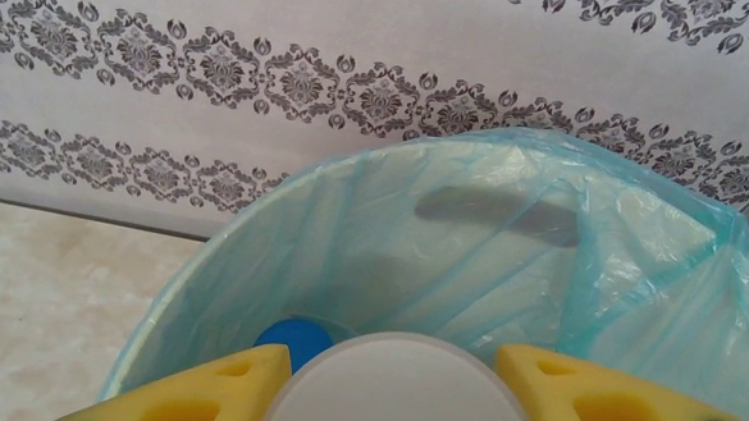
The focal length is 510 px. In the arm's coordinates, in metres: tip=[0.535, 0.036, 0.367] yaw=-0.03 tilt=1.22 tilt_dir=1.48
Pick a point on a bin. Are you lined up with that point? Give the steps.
Bin: pixel (487, 239)
Spot straight below the gripper: (387, 370)
Offset right in the picture ~ 0.074 m
Offset up in the picture ~ 0.122 m
Picture right, in the arm's axes = (cos(yaw), sin(yaw)) = (cos(-0.03), sin(-0.03)) = (1.000, -0.030)
Picture up, in the arm's axes = (-sin(yaw), cos(yaw)) = (0.030, 1.000)
Move = offset right * picture right + offset up * picture up = 0.074 * (1.000, -0.030) + 0.122 * (0.030, 1.000) = (0.078, 0.120) m
Target = tip + move = (0.535, 0.036) + (0.078, 0.120) = (0.613, 0.156) m
Length of the move = sqrt(0.078**2 + 0.120**2) = 0.143 m
Lined up (within 0.02 m)? 0.143 >= 0.02, so no
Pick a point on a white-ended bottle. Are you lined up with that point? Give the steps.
White-ended bottle: pixel (397, 420)
Spot straight below the gripper: (387, 370)
Offset right in the picture ~ -0.003 m
Offset up in the picture ~ -0.015 m
Picture right, in the arm's axes = (cos(yaw), sin(yaw)) = (cos(-0.03), sin(-0.03)) = (1.000, -0.030)
Picture up, in the arm's axes = (-sin(yaw), cos(yaw)) = (0.030, 1.000)
Move = offset right * picture right + offset up * picture up = -0.003 * (1.000, -0.030) + (-0.015) * (0.030, 1.000) = (-0.003, -0.015) m
Target = tip + move = (0.535, 0.036) + (-0.003, -0.015) = (0.532, 0.021) m
Length of the move = sqrt((-0.003)**2 + (-0.015)**2) = 0.015 m
Lined up (within 0.02 m)? 0.015 < 0.02, so yes
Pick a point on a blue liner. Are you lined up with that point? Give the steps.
Blue liner: pixel (640, 252)
Spot straight below the gripper: (387, 370)
Offset right in the picture ~ 0.135 m
Offset up in the picture ~ 0.098 m
Picture right, in the arm's axes = (cos(yaw), sin(yaw)) = (cos(-0.03), sin(-0.03)) = (1.000, -0.030)
Picture up, in the arm's axes = (-sin(yaw), cos(yaw)) = (0.030, 1.000)
Move = offset right * picture right + offset up * picture up = 0.135 * (1.000, -0.030) + 0.098 * (0.030, 1.000) = (0.138, 0.094) m
Target = tip + move = (0.535, 0.036) + (0.138, 0.094) = (0.673, 0.130) m
Length of the move = sqrt(0.138**2 + 0.094**2) = 0.167 m
Lined up (within 0.02 m)? 0.167 >= 0.02, so no
